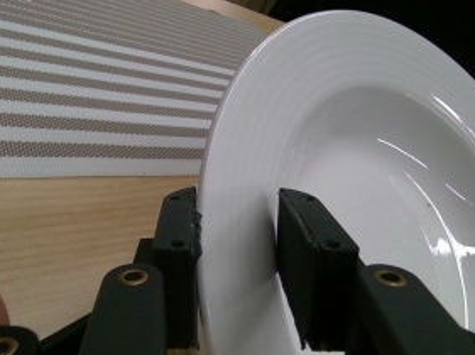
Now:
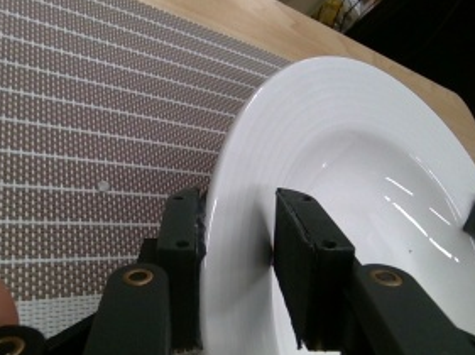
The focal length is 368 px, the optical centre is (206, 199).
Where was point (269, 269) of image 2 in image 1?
moved
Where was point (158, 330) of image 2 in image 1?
on the gripper
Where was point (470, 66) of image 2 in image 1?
hidden
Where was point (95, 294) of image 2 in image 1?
[32, 26]
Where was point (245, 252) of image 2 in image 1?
moved
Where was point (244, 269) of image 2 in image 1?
moved
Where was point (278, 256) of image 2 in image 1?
on the gripper
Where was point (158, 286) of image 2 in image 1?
on the gripper
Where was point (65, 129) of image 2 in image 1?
out of view
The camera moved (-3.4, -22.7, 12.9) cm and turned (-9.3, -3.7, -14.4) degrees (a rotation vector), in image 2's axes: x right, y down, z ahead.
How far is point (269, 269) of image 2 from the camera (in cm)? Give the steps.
Match in image 1: it moved, so can't triangulate
Depth ≈ 9.8 cm
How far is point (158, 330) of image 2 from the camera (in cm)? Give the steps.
Match in image 1: it moves with the camera, so can't triangulate
Depth ≈ 5.7 cm
